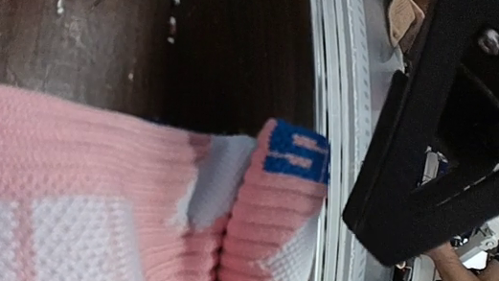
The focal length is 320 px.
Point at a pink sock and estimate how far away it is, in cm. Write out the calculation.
Position in the image: (269, 242)
Edges: (222, 253), (310, 271)
Size in pixels = sqrt((310 - 222)**2 + (271 - 253)**2) = 90 px
True size ~ 2.4 cm
Depth = focal length * true size / size in pixels = 320 * 2.4 / 90 = 8.5 cm
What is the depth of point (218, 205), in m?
0.083
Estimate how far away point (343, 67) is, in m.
0.207
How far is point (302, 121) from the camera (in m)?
0.150
